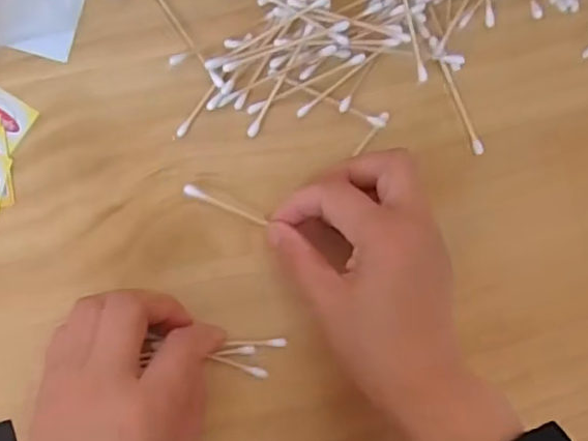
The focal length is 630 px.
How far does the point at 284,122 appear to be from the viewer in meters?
0.357

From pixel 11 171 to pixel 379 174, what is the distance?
0.190 meters

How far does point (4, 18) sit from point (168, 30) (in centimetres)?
8.8

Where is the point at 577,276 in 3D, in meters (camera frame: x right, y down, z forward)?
(0.159, 0.033, 0.383)

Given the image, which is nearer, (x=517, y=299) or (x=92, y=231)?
(x=92, y=231)

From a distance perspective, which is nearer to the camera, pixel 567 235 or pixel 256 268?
pixel 256 268

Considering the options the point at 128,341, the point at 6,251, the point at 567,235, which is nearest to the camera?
the point at 128,341

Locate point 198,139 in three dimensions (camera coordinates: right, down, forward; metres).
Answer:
(-0.053, -0.044, 0.345)

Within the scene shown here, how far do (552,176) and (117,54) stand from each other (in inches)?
9.95

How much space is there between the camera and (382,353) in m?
0.289

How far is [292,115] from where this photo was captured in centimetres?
35.8

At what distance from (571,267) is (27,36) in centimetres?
32.8

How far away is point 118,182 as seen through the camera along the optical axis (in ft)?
1.092

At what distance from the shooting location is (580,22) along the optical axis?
41.6cm

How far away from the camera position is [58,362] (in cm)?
27.6

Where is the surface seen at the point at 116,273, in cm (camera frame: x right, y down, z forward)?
(-9.4, 2.8, 32.2)

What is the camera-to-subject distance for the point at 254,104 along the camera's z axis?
354 mm

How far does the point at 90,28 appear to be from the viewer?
34.3 centimetres

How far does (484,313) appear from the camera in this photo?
1.198 ft

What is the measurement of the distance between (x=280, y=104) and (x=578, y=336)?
215mm

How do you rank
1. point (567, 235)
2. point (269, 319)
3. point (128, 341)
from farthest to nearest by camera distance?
1. point (567, 235)
2. point (269, 319)
3. point (128, 341)

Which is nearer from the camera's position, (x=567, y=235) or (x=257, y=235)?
(x=257, y=235)

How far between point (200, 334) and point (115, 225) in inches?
3.16
